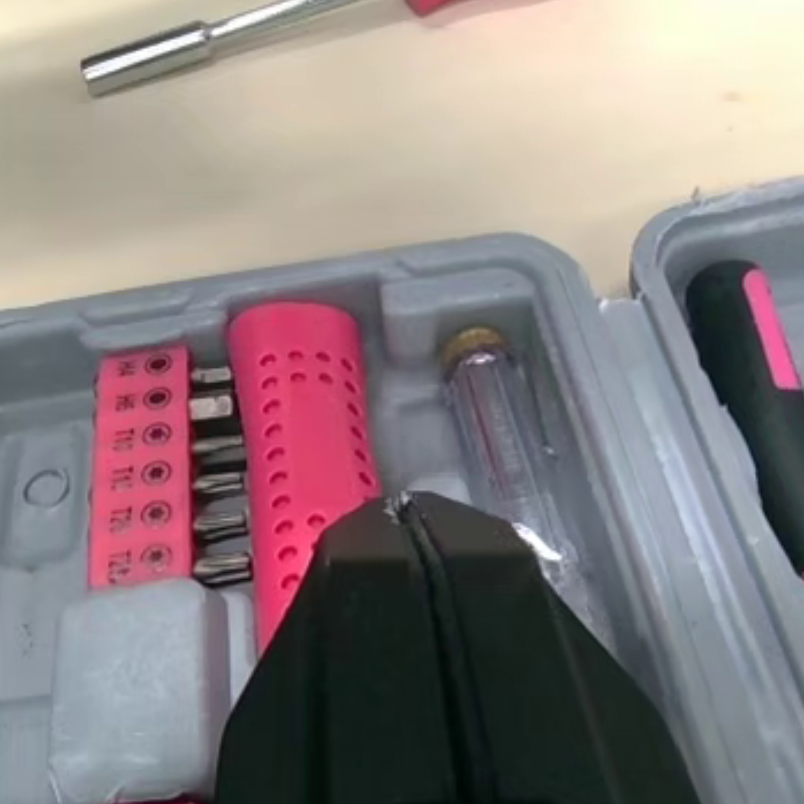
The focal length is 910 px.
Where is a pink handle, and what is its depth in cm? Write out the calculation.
Position in the image: (296, 351)
Edges: (248, 477), (372, 464)
Apparent size = sqrt((372 - 248)**2 + (477 - 464)**2) = 125 px
Physical size ~ 2.0 cm
Depth = focal length * physical size / apparent size = 910 * 2.0 / 125 = 14.6 cm
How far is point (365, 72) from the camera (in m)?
0.238
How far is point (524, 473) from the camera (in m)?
0.148
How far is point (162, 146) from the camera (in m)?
0.231
